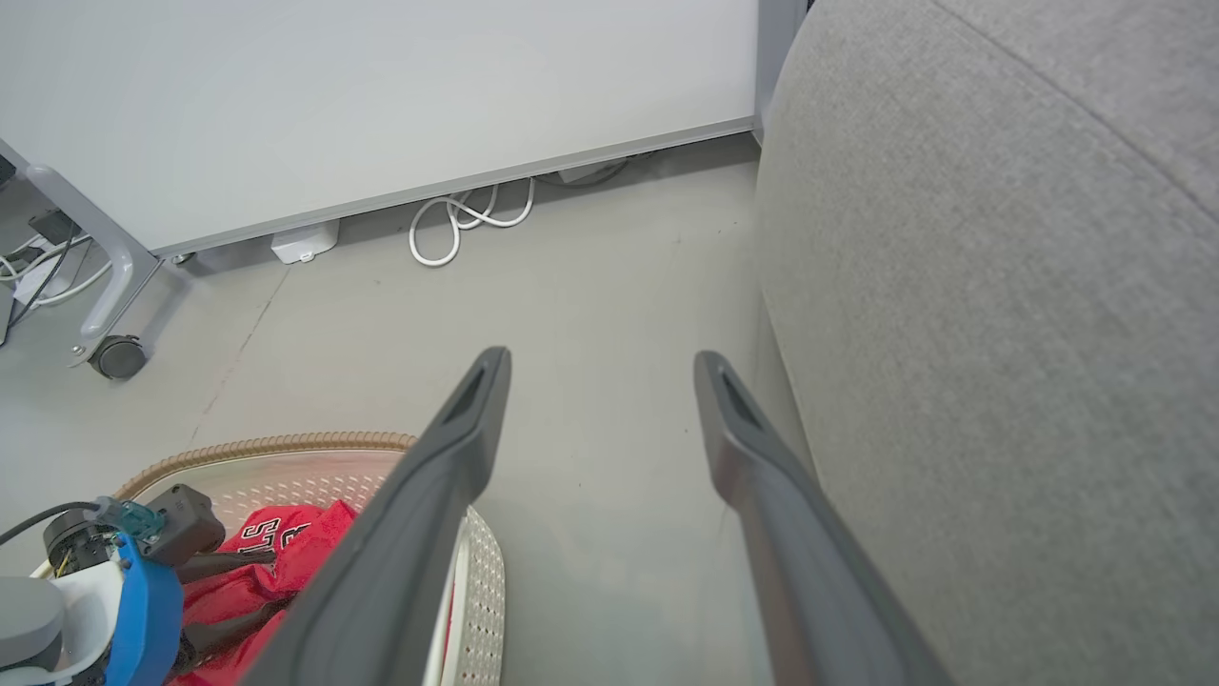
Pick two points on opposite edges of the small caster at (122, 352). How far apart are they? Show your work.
True size ≈ 6.7 cm
Opposite edges: (100, 375), (137, 338)
Size in pixels = sqrt((137 - 100)^2 + (375 - 338)^2) = 52 px
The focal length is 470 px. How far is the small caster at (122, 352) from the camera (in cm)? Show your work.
Distance = focal length * true size / size in pixels = 470 * 6.7 / 52 = 60.6 cm
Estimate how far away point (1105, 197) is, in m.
0.105
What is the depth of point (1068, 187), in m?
0.113
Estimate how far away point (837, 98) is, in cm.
21.2
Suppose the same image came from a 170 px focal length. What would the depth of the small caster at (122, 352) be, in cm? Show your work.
Distance = focal length * true size / size in pixels = 170 * 6.7 / 52 = 21.9 cm
